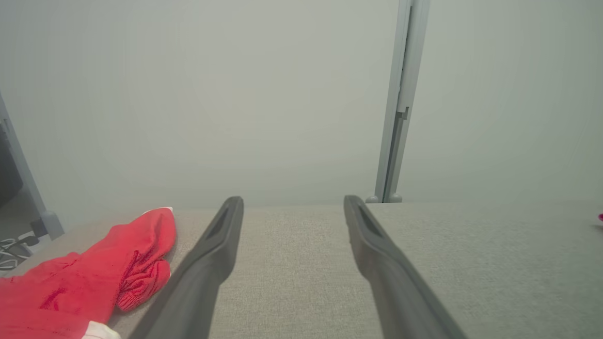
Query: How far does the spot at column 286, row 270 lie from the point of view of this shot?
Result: About 28.7 cm.
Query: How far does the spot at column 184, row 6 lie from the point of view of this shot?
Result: About 56.5 cm.
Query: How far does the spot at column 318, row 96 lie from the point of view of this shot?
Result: About 66.1 cm.
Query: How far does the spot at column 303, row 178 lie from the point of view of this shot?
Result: About 73.2 cm.
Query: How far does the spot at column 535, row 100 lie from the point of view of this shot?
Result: About 70.9 cm.
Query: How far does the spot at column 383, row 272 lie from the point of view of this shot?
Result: About 6.9 cm.
